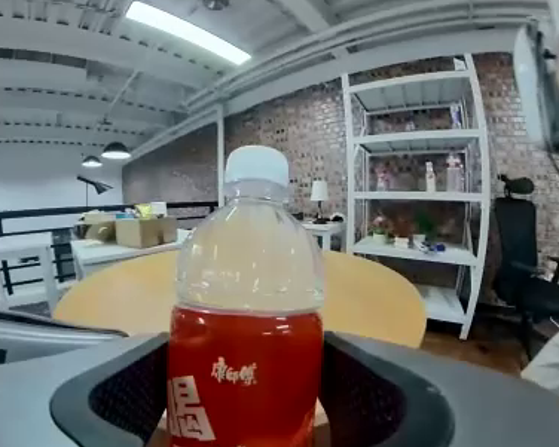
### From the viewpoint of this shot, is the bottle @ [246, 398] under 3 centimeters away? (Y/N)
N

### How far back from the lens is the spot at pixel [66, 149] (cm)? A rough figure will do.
Maybe 399 centimeters.

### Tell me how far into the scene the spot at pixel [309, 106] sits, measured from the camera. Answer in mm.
Estimated at 2542 millimeters.

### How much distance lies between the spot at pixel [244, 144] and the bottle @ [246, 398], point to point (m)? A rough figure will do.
Just about 3.36 meters.

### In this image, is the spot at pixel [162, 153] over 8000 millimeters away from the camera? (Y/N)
N

